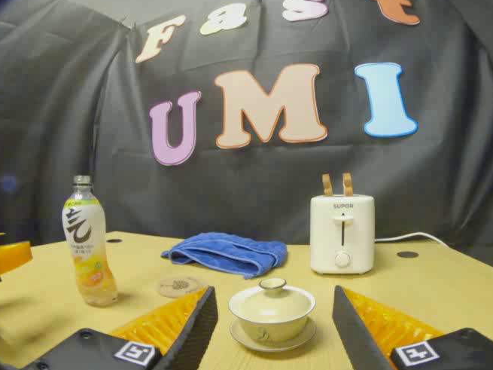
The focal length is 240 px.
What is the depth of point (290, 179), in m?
0.801
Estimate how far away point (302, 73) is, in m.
0.792
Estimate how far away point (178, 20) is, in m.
0.918
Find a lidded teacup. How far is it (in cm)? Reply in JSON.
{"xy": [272, 313], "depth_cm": 20.8}
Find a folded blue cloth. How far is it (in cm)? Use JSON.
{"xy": [228, 253], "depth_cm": 50.5}
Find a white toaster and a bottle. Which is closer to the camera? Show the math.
White toaster: pixel (342, 233), depth ≈ 45.2 cm
Bottle: pixel (88, 241), depth ≈ 24.9 cm
Compare the depths: 24.9 < 45.2
Closer: bottle
